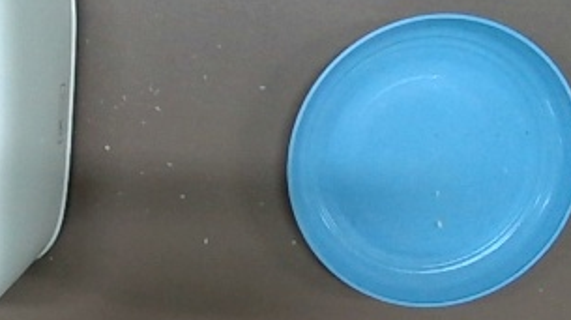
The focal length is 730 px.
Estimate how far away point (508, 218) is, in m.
0.508
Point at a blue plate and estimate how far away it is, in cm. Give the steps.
Position in the image: (435, 154)
Endpoints: (436, 15), (436, 305)
Size in the image = 305 - 15 = 290 px
True size ~ 19.8 cm
Depth = focal length * true size / size in the image = 730 * 19.8 / 290 = 49.8 cm
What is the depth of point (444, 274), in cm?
51.6
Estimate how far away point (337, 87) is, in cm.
48.3
